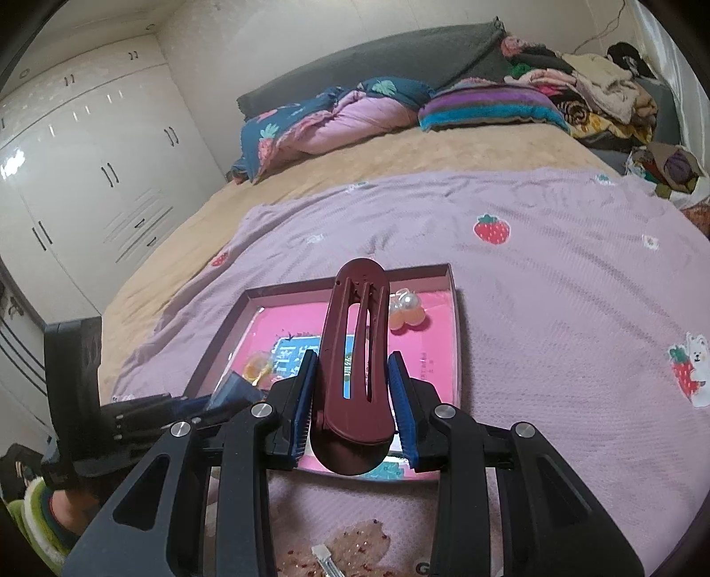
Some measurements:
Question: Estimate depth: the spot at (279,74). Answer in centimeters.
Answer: 168.8

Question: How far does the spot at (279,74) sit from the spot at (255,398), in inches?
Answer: 97.8

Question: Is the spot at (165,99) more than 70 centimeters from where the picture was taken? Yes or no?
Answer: Yes.

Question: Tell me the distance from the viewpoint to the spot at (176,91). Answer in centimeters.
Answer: 181.1

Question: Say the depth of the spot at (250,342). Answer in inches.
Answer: 14.3

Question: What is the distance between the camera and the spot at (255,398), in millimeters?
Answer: 201

